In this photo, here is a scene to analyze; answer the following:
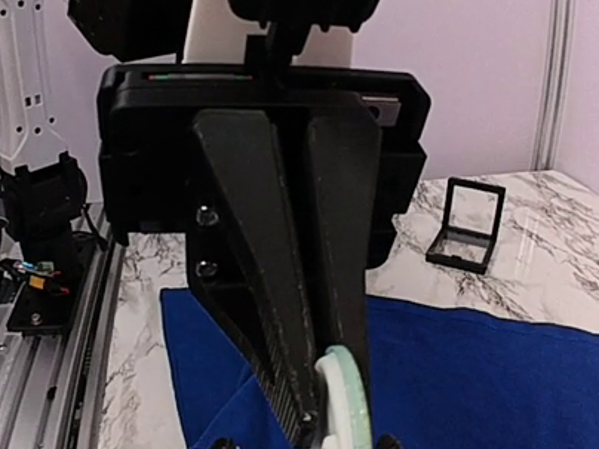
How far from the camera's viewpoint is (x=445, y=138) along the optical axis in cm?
79.3

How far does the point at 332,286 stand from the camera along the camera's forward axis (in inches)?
4.20

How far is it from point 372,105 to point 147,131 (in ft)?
0.221

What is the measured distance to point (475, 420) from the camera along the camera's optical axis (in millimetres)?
337

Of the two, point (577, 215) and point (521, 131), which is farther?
point (521, 131)

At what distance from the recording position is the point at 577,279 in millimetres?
504

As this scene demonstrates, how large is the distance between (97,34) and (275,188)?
17.3 cm

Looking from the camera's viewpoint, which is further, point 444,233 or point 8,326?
point 444,233

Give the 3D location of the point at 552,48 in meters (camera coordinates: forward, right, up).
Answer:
(0.751, 0.432, 0.295)

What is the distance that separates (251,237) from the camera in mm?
108

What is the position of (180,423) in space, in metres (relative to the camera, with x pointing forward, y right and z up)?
(0.340, -0.085, -0.144)

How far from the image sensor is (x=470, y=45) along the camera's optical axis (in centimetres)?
73.0

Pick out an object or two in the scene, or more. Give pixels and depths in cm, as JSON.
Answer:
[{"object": "small black square box", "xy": [469, 225], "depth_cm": 62.4}]

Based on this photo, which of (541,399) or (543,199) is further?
(543,199)

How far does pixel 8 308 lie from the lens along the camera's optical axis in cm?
47.2

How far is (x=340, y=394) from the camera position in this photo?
8.4 cm

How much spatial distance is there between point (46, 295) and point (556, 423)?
1.590 feet

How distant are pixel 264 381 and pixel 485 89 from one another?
769 millimetres
